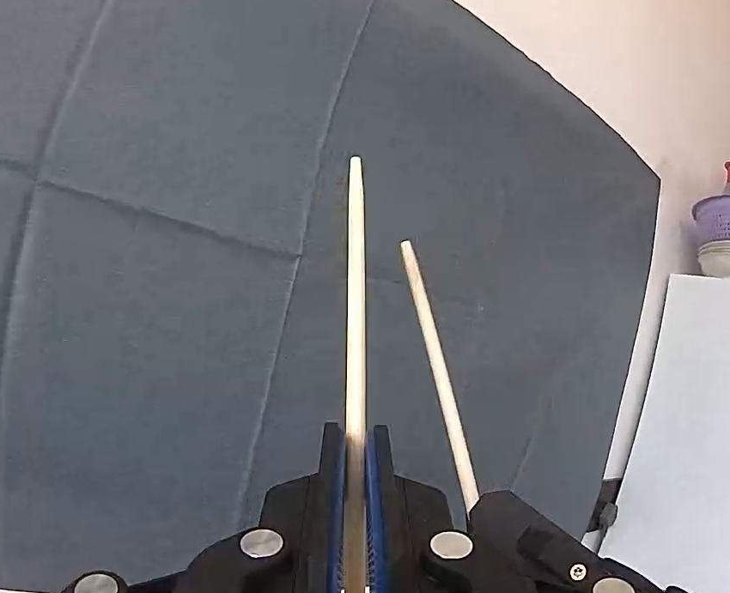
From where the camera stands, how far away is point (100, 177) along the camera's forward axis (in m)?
0.319

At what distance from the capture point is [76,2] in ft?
0.952

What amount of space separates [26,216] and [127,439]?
0.173 metres

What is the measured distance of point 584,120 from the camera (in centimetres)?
62.2

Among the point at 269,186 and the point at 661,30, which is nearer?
the point at 269,186

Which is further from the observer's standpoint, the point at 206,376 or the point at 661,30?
the point at 661,30

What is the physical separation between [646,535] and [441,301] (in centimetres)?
58.9

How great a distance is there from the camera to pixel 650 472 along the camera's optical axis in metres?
0.743

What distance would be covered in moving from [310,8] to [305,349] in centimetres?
28.5

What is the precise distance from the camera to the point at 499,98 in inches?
20.69

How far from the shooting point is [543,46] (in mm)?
563

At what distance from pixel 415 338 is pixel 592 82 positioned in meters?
0.442

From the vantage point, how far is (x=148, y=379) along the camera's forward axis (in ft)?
1.151

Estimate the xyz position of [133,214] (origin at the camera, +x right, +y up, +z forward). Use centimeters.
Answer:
(-15.8, 5.7, 33.5)

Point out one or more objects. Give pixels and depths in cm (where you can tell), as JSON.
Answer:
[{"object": "creased blue cloth", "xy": [51, 180], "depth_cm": 30.0}, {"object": "pale wooden chopstick", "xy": [355, 301]}]

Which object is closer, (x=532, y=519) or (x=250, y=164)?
(x=532, y=519)

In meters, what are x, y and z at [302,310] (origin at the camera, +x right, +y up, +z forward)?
(-0.049, -0.011, 0.417)

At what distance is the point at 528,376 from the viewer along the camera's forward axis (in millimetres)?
594
